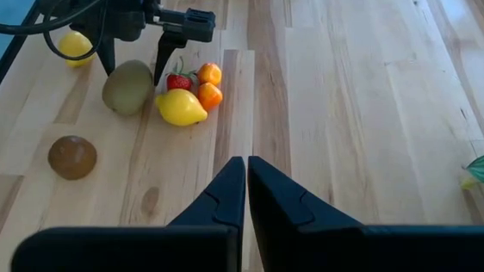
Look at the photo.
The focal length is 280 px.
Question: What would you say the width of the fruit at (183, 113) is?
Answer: 4.4 cm

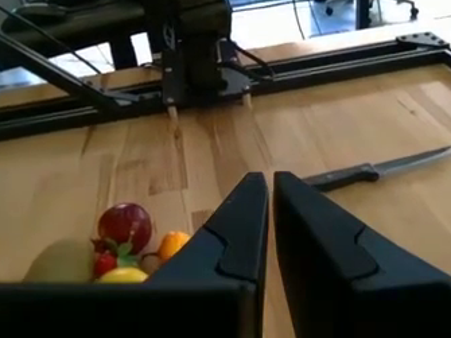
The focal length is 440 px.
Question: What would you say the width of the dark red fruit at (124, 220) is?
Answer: 4.7 cm

